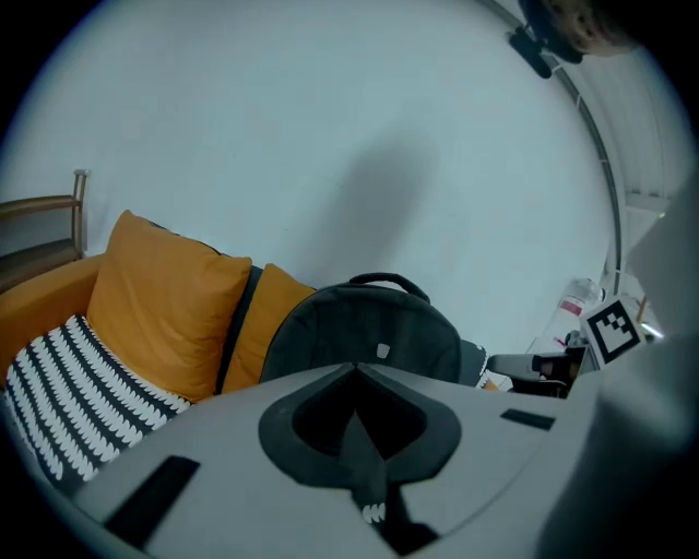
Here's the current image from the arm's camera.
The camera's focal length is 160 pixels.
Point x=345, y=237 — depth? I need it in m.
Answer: About 0.435 m
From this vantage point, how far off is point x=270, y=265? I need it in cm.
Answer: About 35.1 cm
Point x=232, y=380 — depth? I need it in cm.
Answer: About 29.9 cm
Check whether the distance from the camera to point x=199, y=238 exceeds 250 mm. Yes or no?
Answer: Yes
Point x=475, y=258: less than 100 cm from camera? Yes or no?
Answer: Yes
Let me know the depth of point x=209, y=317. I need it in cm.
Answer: About 27.7 cm
